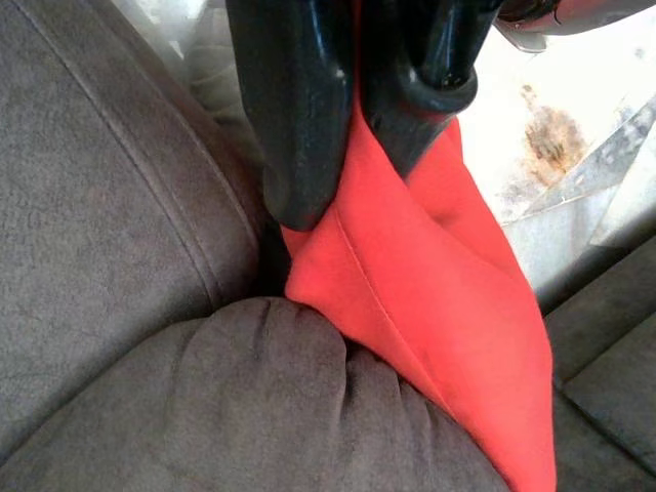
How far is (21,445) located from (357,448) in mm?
126

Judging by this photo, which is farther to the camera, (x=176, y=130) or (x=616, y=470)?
(x=616, y=470)

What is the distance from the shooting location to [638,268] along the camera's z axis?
2.755 ft

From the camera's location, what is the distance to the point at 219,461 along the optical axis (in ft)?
0.394

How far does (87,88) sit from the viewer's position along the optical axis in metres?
0.154

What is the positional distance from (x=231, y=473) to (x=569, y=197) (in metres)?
0.917

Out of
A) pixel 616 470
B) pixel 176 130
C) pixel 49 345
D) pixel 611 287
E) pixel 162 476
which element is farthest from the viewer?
pixel 611 287

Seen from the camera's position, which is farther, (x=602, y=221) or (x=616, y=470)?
(x=602, y=221)

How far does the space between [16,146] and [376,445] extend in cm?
15.1

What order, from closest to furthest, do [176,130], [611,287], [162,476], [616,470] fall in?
[162,476] < [176,130] < [616,470] < [611,287]

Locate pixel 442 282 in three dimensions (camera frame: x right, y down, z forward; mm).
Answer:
(24, 8, 88)

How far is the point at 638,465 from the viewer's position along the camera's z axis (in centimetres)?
63.0

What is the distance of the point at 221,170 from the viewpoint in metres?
0.211

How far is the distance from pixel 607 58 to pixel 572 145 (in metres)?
0.155

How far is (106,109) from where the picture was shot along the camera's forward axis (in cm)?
15.8

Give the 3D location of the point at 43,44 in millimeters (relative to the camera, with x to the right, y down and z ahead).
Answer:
(-104, -72, 145)

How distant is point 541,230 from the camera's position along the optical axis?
86.6 centimetres

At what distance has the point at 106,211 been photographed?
0.152 meters

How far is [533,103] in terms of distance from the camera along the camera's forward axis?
2.338 ft

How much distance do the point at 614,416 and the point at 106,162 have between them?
2.698 ft

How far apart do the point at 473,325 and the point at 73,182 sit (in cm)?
14.1

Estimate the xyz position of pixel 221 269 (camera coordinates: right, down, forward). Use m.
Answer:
(-0.051, 0.011, 0.190)

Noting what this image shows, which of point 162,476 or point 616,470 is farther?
point 616,470
